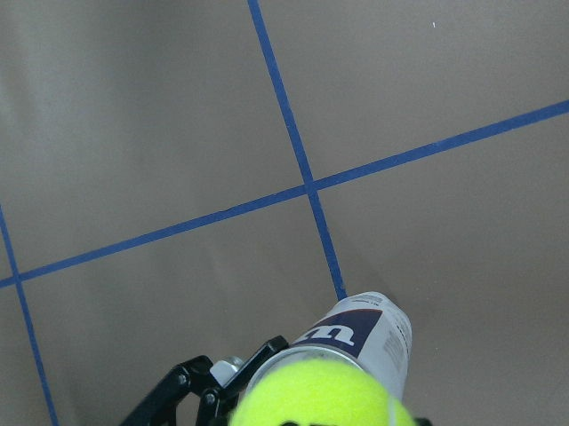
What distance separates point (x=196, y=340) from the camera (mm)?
455
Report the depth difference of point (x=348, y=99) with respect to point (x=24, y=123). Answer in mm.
-114
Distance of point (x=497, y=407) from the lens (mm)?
370
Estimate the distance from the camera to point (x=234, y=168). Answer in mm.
431
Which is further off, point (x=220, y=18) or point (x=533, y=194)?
point (x=220, y=18)
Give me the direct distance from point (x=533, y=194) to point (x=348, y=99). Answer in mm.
184
